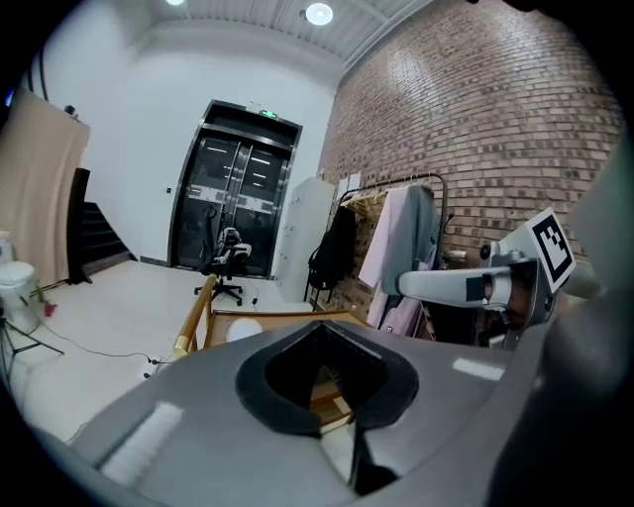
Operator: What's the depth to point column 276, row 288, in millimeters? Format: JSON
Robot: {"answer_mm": 2565}
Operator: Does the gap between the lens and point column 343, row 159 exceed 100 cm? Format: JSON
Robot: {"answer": true}
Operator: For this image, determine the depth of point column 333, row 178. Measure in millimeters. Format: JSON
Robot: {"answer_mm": 2246}
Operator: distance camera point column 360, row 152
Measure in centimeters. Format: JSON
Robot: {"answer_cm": 168.7}
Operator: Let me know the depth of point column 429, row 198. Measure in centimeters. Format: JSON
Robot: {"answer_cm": 69.0}
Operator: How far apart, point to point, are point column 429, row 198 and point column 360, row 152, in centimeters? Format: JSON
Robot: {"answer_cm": 138.9}
